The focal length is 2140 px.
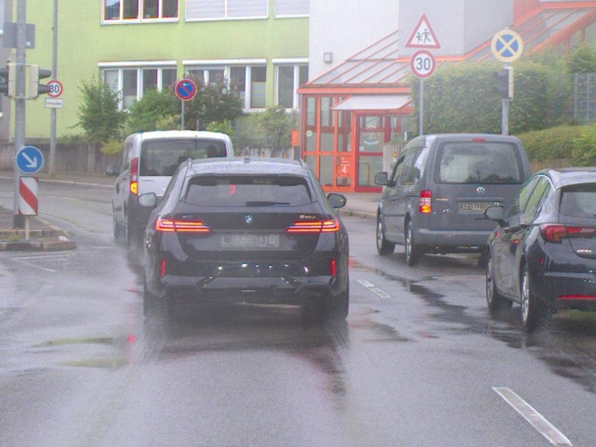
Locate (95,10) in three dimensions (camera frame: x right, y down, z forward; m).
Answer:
(-7.35, -7.70, 77.86)

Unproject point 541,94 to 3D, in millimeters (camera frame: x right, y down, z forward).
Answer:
(5432, -2855, 47671)

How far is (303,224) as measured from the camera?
18.7m

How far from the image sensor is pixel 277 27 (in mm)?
72581

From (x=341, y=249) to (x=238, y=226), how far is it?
0.91 m

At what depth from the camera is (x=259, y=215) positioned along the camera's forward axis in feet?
61.2

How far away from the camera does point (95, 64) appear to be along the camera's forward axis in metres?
77.9

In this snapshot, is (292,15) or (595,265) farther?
(292,15)

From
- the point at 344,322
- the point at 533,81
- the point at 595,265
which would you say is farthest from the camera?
the point at 533,81

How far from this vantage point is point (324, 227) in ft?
61.5

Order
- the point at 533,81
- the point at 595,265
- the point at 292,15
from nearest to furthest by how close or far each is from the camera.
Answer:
1. the point at 595,265
2. the point at 533,81
3. the point at 292,15

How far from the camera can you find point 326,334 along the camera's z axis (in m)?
18.8

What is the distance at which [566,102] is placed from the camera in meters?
47.9

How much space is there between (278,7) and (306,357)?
56.9 m

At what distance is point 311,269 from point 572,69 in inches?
1315

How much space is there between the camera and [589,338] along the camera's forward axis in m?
17.8

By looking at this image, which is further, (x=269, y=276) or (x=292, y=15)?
(x=292, y=15)

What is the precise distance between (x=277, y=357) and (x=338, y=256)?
2.69 m

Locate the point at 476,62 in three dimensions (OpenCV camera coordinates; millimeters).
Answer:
(4208, -3771, 50245)

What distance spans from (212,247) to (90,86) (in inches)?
2363

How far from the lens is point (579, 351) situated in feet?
57.9

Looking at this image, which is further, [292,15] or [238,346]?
[292,15]

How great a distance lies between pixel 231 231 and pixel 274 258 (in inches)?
17.3
